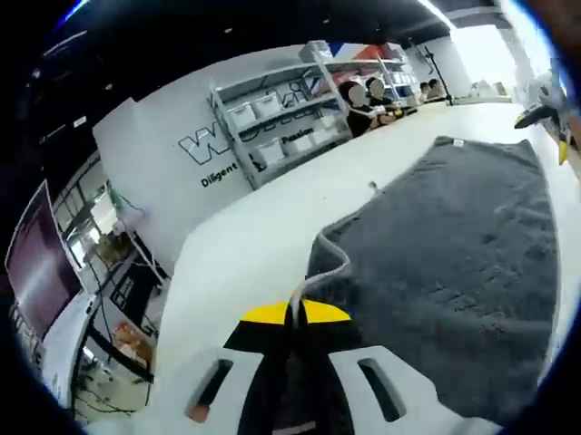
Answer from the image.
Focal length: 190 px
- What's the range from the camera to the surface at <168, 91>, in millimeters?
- It's roughly 1779 mm from the lens.
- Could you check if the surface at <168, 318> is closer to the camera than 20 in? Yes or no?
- Yes.
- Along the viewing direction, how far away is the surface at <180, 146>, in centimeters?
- Roughly 206 cm.
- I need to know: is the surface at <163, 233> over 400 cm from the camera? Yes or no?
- No.
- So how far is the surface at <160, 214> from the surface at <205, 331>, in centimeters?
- It comes to 241 cm.
